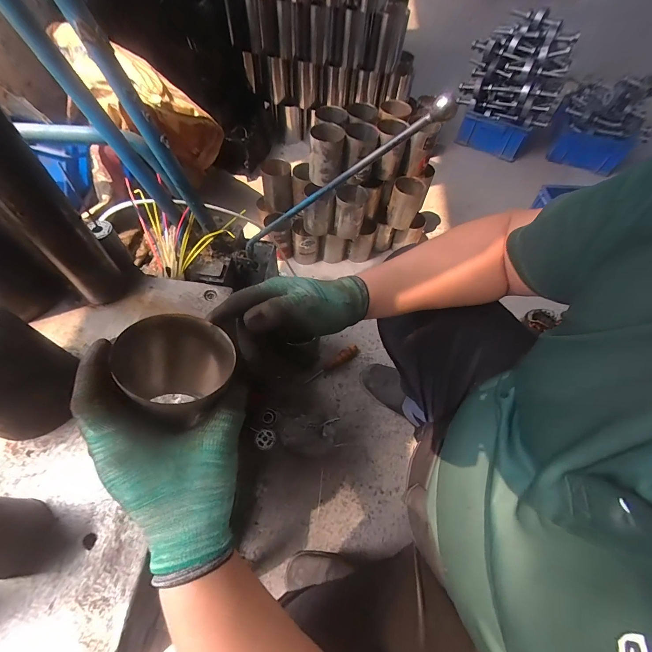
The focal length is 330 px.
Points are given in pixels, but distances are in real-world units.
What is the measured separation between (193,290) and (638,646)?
547mm

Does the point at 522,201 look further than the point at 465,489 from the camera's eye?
Yes

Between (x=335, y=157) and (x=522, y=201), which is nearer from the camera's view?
(x=335, y=157)

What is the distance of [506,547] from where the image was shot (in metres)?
0.26

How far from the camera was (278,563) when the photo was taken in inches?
27.45

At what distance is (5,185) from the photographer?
32.1 centimetres

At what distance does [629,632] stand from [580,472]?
81mm

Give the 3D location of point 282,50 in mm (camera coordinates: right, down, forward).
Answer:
(-162, -1038, 1232)

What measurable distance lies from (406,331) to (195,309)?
12.74 inches

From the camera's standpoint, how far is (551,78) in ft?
4.14

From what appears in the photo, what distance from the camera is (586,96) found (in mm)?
1372

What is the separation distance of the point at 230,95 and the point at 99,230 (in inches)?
42.01

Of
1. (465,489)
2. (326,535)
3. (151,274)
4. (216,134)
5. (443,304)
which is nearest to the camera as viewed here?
(465,489)

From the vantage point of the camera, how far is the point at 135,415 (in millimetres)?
228

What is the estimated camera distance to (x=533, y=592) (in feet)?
0.75

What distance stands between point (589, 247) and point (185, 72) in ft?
4.45

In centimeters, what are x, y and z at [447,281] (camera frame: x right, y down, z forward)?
(14.9, -5.5, 40.3)

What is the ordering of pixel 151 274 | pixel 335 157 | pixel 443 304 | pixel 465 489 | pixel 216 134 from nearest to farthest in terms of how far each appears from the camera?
pixel 465 489 < pixel 443 304 < pixel 151 274 < pixel 335 157 < pixel 216 134

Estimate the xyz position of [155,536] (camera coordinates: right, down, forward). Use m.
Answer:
(-0.116, 0.144, 0.223)

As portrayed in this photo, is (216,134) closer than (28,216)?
No

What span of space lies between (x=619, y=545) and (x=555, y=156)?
5.801 feet

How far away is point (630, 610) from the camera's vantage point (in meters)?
0.17

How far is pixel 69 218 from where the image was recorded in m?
0.39
